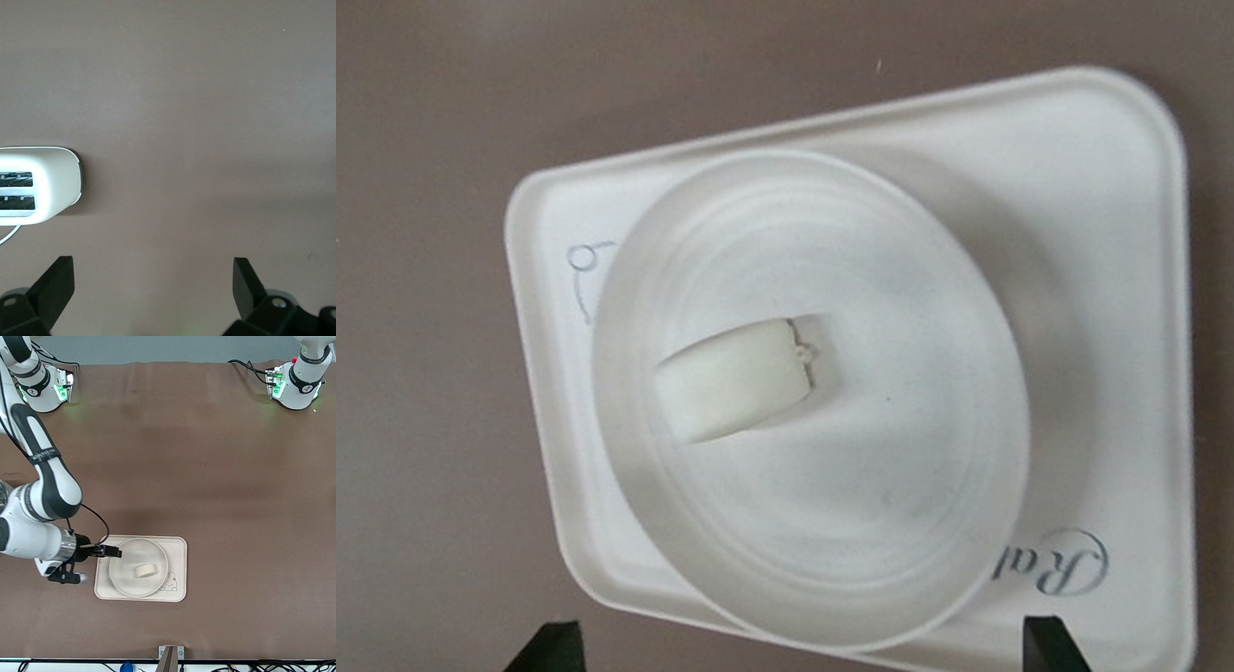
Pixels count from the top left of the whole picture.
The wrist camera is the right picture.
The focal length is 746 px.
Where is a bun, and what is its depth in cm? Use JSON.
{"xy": [738, 382], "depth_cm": 29.3}
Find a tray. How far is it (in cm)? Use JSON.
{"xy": [1098, 203], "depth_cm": 23.8}
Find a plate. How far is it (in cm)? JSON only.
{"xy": [889, 531], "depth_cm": 30.1}
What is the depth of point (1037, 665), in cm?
13.4
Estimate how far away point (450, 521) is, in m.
0.46
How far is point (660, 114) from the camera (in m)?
0.32
